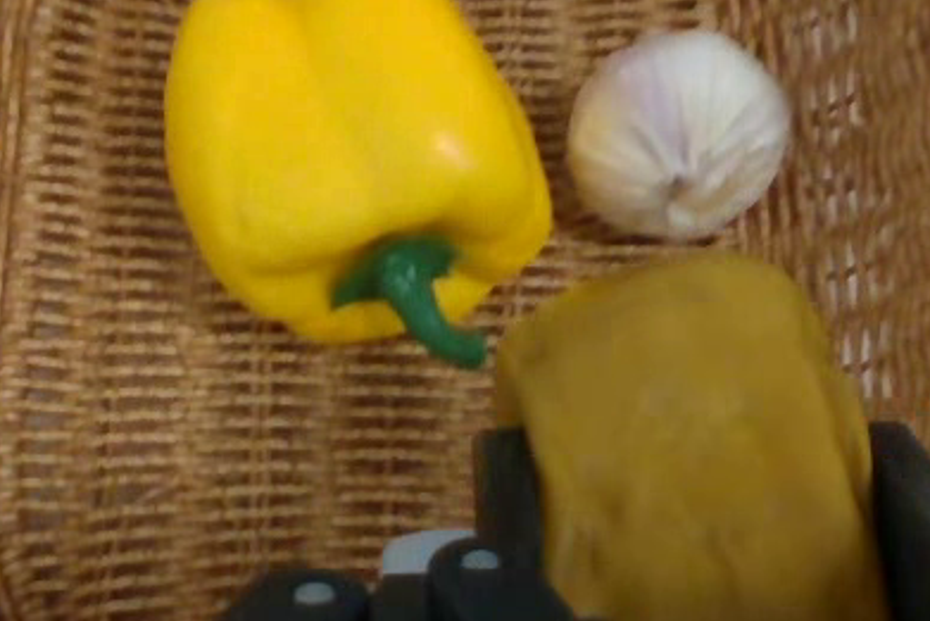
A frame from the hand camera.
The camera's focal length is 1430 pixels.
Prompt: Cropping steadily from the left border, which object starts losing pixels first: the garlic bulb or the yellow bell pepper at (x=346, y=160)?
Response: the yellow bell pepper

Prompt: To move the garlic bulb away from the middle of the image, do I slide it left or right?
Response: right

